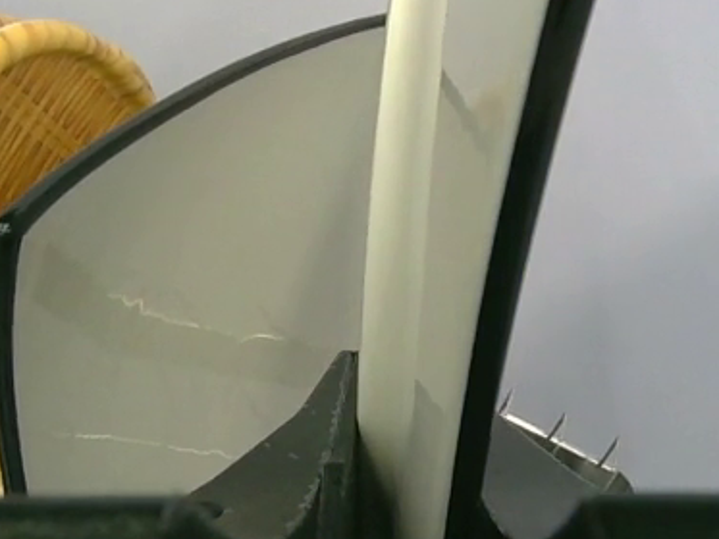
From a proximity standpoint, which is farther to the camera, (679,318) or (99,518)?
(679,318)

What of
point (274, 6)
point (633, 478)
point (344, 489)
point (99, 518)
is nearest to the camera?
point (99, 518)

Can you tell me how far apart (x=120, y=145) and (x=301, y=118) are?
84 mm

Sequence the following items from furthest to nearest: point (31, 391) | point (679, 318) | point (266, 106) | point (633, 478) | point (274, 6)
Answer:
point (633, 478) → point (679, 318) → point (274, 6) → point (266, 106) → point (31, 391)

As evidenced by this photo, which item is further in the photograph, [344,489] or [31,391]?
[31,391]

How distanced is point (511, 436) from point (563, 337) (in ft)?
1.469

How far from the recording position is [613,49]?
422 mm

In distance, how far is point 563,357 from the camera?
53.5 centimetres

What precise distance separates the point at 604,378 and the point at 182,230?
0.427 meters

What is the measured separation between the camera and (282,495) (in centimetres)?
7.9

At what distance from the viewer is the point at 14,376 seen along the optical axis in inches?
5.62

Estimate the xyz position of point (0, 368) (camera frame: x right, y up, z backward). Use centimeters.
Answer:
(-6.5, -1.8, -14.0)

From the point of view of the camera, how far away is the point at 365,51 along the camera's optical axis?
10.50 inches

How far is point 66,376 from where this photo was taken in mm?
156

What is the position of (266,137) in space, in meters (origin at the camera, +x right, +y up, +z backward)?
(-0.026, 0.038, -0.218)

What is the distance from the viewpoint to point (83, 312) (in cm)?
15.5

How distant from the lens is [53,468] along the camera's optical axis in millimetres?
161

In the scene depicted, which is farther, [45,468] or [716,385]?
[716,385]

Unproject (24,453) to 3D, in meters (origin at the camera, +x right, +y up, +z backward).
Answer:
(-0.066, -0.037, -0.153)

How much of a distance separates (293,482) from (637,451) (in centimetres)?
54.8

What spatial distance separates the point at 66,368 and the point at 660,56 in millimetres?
378

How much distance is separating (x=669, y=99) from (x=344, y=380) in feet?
1.232

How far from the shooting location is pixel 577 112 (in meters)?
0.444
